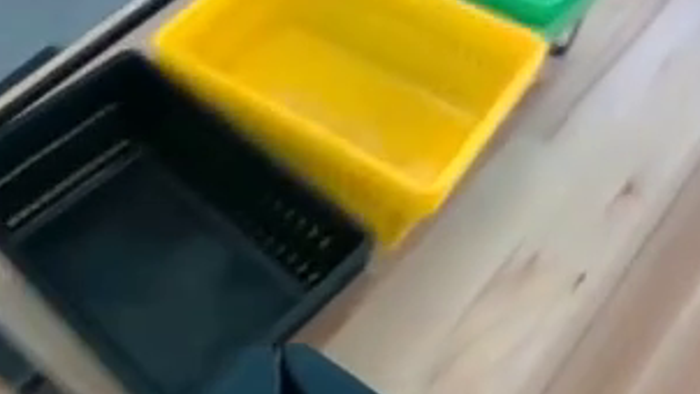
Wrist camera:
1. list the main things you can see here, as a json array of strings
["black plastic bin", "yellow plastic bin", "green plastic object", "wooden surface"]
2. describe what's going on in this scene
a black plastic bin and a yellow one sit next to each other on a light wooden surface, and both look empty. part of something green shows at the top edge. the picture is a bit blurry and tilted.
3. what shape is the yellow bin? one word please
rectangular
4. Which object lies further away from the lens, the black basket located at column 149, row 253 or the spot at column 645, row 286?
The spot at column 645, row 286, it's more distant.
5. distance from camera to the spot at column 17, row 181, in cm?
The camera is 33.2cm from the spot at column 17, row 181.
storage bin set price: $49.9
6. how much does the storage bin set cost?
$49.9
